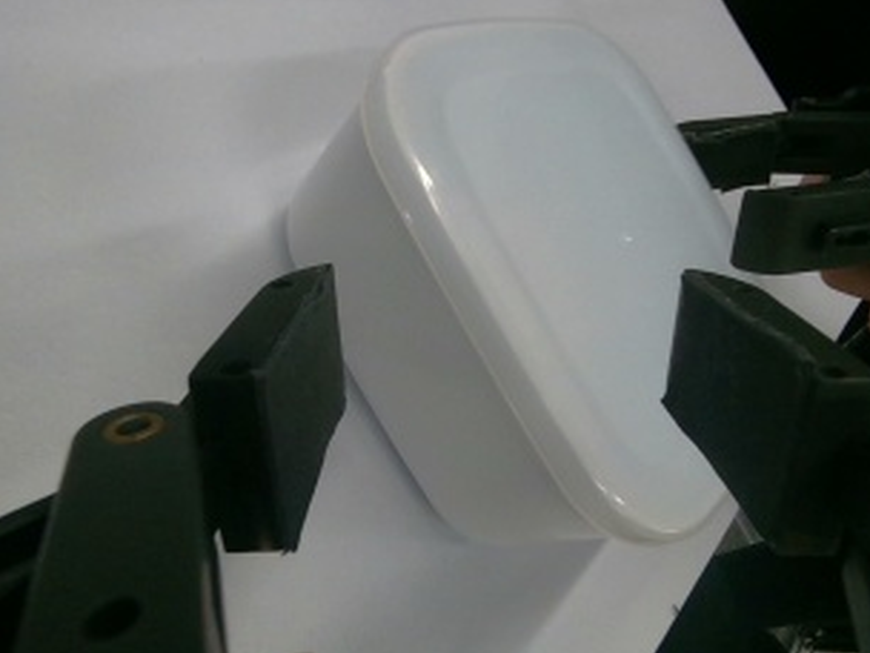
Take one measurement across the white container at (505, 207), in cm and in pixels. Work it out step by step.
True span ≈ 12.6 cm
Opposite edges: (510, 24), (510, 539)
Apparent span = 539 - 24 = 515 px
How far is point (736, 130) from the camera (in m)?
0.21
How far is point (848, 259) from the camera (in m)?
0.17
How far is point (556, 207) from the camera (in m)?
0.14
